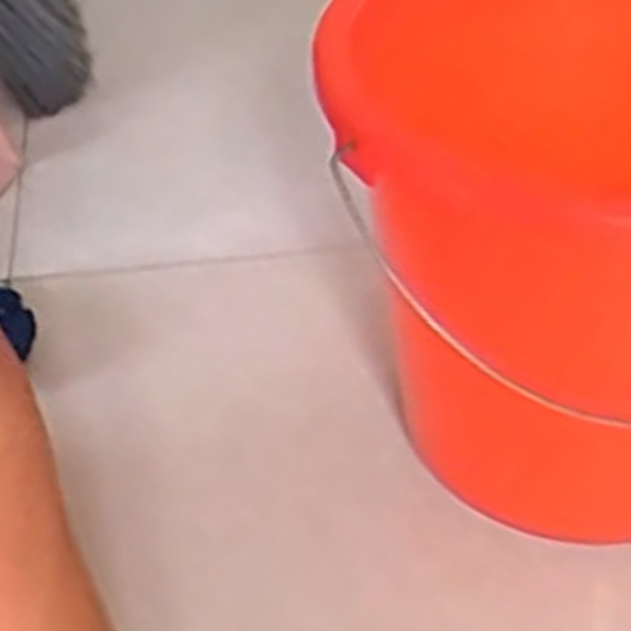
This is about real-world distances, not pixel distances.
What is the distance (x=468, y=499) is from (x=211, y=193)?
0.31 metres

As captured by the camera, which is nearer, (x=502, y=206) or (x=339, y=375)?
(x=502, y=206)

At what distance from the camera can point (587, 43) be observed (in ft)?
1.92

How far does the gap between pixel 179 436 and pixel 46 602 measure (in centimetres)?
36.9

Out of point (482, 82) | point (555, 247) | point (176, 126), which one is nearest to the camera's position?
point (555, 247)

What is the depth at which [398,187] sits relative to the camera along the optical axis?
458 mm

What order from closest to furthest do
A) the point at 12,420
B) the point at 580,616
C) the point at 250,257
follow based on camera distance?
the point at 12,420 < the point at 580,616 < the point at 250,257

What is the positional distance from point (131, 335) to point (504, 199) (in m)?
0.33

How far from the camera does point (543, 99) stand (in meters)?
0.63

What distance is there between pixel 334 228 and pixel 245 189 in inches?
2.96

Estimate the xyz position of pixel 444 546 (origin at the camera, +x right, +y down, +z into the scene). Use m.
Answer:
(0.062, 0.110, 0.583)

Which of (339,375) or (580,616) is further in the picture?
(339,375)

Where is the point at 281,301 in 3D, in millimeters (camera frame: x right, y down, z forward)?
(-19, -7, 722)

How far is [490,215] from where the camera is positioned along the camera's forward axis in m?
0.44

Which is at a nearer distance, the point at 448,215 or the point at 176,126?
the point at 448,215

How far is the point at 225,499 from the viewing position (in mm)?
618

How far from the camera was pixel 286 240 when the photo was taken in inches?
29.81

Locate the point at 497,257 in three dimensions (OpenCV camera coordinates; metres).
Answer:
(0.066, -0.021, 0.446)

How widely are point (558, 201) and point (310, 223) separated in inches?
14.14

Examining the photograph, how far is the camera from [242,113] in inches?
34.70

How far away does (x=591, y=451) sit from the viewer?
0.53m

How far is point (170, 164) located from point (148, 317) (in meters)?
0.16

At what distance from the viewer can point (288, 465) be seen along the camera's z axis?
2.062 ft
